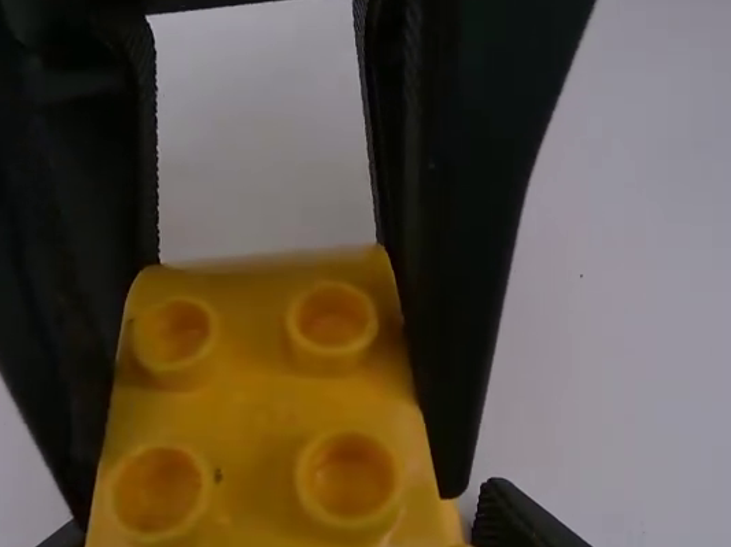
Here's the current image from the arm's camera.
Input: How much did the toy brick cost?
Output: The photo can't show what the toy brick cost.
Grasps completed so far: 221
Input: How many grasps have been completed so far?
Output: So far, 221 grasps have been completed.
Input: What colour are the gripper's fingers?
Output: The gripper's fingers are black.
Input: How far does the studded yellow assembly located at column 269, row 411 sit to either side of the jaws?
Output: left: 0.4 cm
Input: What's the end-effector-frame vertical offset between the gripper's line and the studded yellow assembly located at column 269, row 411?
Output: up: 4.1 cm
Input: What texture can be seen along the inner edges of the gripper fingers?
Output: The inner edges of the fingers have fine ridges.
